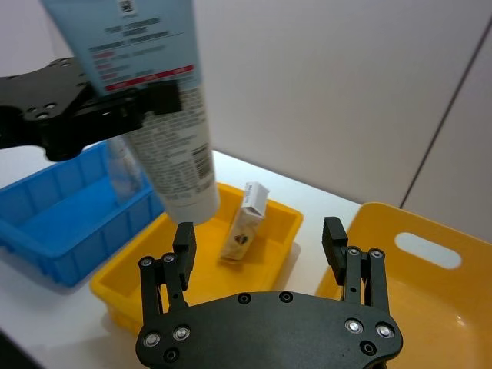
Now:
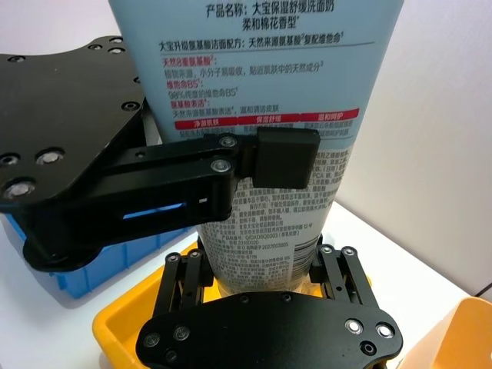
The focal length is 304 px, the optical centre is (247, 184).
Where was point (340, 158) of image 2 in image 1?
[195, 92]
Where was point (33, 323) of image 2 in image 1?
[39, 311]
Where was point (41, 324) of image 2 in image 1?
[45, 310]
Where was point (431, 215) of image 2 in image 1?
[346, 163]
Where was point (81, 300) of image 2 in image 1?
[75, 287]
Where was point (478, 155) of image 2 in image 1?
[362, 107]
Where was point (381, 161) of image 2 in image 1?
[299, 131]
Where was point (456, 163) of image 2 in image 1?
[350, 117]
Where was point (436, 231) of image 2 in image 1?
[353, 175]
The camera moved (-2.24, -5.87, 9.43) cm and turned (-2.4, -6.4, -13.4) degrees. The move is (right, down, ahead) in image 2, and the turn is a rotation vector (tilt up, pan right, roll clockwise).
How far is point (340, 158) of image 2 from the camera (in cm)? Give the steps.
In image 1: (195, 92)
Lens distortion: small
With the camera's turn undone = (195, 92) rotated by (2.4, 6.4, 13.4) degrees = (253, 73)
Shift in x = 253 - 340 = -87 px
Pixels from centre = 253 - 247 = 6 px
Depth = (focal length · move right - pixels from centre · move ahead) / shift = (304 · (-2.24) - 6 · 9.43) / (-87) = (-680.96 - 56.58) / (-87) = -737.54 / (-87) = 8.5 cm
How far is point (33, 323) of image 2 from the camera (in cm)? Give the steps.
In image 1: (39, 311)
Lens distortion: small
With the camera's turn undone = (39, 311) rotated by (2.4, 6.4, 13.4) degrees = (68, 245)
Shift in y = 245 - 323 = -78 px
Pixels from centre = 245 - 184 = 61 px
Depth = (focal length · move down - pixels from centre · move ahead) / shift = (304 · (-5.87) - 61 · 9.43) / (-78) = (-1784.48 - 575.23) / (-78) = -2359.71 / (-78) = 30.3 cm
